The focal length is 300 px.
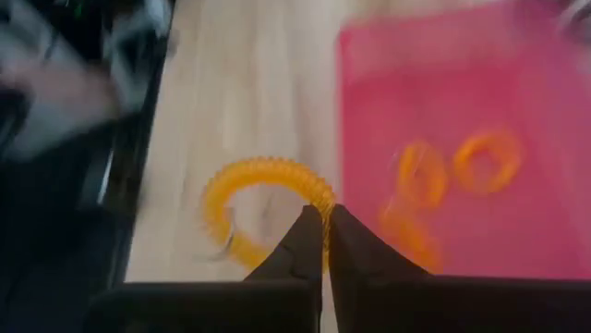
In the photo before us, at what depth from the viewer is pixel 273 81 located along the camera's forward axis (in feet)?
1.154

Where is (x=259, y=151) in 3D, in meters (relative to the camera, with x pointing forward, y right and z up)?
(0.320, -0.035, 0.018)

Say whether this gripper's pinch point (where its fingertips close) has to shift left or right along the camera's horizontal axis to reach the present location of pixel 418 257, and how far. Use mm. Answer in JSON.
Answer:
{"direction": "right", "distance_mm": 92}

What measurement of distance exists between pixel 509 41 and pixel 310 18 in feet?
0.721

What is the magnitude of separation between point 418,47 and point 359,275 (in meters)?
0.324

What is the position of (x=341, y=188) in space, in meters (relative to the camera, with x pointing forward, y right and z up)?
(0.281, 0.045, -0.019)

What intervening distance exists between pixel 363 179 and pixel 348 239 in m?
0.208

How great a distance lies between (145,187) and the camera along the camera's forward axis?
0.339 metres

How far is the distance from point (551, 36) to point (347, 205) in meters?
0.257

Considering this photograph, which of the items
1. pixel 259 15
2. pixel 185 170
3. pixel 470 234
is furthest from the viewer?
pixel 259 15

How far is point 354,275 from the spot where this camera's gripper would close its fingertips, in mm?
44

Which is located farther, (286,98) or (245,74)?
(245,74)

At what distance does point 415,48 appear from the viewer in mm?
321

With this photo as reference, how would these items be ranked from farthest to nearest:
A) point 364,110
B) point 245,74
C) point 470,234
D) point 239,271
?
point 245,74 > point 364,110 > point 239,271 > point 470,234

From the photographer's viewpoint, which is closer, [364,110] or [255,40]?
[364,110]

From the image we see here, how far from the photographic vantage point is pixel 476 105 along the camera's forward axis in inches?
10.99

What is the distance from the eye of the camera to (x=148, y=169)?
347 millimetres

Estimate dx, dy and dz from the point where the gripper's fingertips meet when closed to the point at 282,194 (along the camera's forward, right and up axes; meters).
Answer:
(0.186, -0.021, -0.007)

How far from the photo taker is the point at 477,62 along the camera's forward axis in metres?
0.296

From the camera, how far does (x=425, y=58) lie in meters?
0.312

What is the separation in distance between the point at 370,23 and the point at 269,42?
0.126 metres

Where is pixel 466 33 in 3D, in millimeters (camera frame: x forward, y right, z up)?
(311, 183, 142)

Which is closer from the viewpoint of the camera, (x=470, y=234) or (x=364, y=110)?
(x=470, y=234)

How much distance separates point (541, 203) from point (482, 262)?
68 millimetres

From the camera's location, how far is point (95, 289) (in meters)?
0.309

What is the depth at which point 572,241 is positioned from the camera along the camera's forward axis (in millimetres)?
221

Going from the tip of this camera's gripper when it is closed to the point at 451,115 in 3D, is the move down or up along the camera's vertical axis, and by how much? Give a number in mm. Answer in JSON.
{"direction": "up", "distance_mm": 69}
